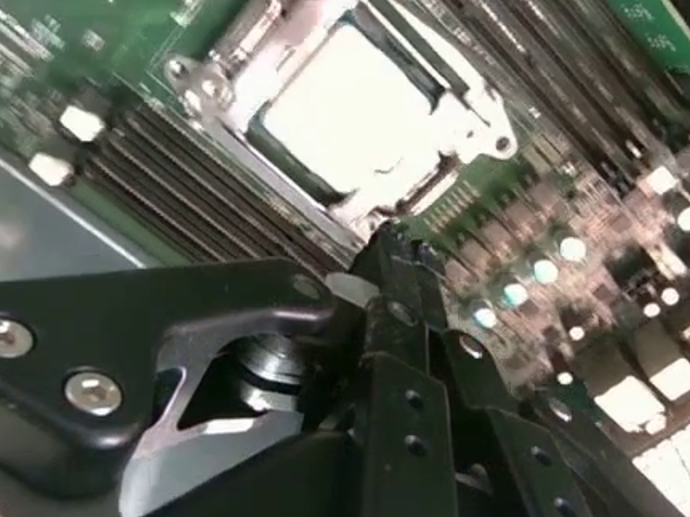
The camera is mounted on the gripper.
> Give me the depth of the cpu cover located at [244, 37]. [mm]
It's roughly 199 mm from the lens.
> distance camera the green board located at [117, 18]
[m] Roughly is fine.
0.20 m or so.
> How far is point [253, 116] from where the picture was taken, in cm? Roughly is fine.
Roughly 21 cm.
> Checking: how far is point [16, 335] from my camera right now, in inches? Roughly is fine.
Roughly 3 in.
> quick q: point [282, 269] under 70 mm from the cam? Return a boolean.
False
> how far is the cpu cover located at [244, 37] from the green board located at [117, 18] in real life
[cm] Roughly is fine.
They're about 4 cm apart.
